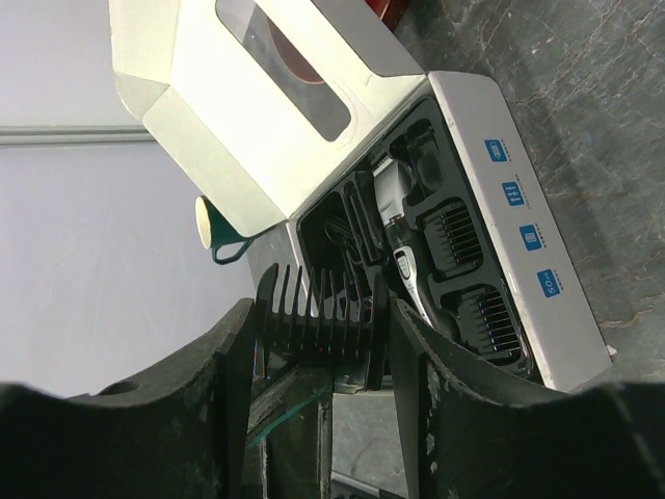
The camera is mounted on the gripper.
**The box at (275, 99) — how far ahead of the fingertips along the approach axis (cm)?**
26.1 cm

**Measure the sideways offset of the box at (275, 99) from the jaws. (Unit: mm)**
left 45 mm

